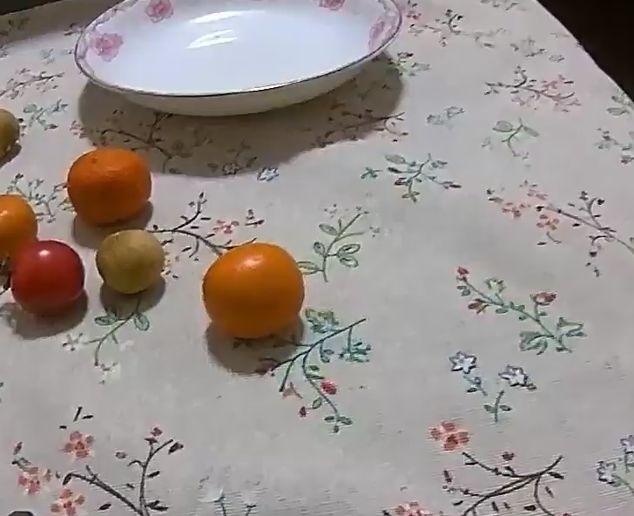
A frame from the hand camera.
Question: the camera and the spot at 425,247 less than 10 centimetres apart?
Answer: no

Question: What is the depth value of the spot at 316,44?
Answer: 38.1 centimetres

Question: From where this photo was taken, how far away is the spot at 214,269?
Answer: 21.9 centimetres

Question: How far into the scene is the spot at 423,307, counting from the camera?
Answer: 23.7 centimetres

Question: Quick one: depth of the spot at 142,346?
Answer: 22.5 centimetres

Question: Please compute the straight-line distance between the spot at 425,247 and the spot at 214,269.
Answer: 8.9 centimetres

Question: how far is it the spot at 156,471 to the spot at 423,307
Answer: 11.2 centimetres

Question: Camera distance of the spot at 156,471?
Answer: 18.5 centimetres

